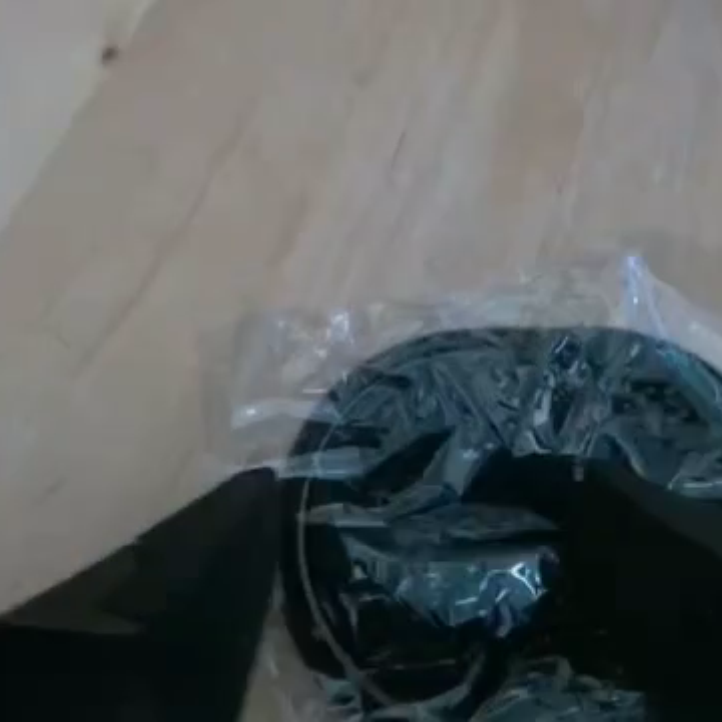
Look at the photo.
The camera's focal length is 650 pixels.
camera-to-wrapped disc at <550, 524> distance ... 4.0 inches
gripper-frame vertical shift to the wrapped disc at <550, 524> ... down 0.1 inches
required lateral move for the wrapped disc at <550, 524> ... right
